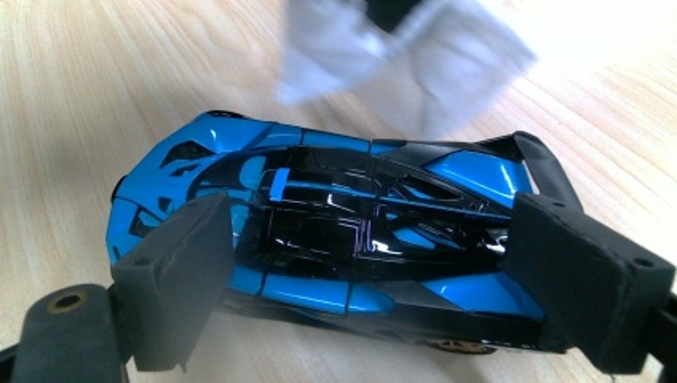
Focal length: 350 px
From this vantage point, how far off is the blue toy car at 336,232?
About 9.7 centimeters.
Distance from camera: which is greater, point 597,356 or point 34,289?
Probably point 34,289.
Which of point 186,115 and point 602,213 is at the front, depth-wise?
Point 602,213 is closer to the camera.
